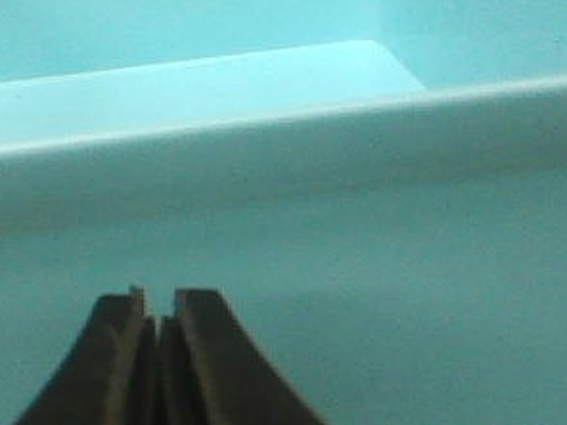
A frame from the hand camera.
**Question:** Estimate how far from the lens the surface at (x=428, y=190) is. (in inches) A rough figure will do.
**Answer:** ~6in.

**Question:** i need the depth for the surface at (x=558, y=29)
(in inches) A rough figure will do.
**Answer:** ~12in.

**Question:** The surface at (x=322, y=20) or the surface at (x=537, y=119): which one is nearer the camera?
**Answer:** The surface at (x=537, y=119).

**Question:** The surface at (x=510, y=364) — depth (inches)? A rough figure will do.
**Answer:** ~7in.

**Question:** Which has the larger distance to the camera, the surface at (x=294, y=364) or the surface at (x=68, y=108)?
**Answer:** The surface at (x=68, y=108).

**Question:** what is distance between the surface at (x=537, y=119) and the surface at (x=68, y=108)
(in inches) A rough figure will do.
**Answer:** ~11in.

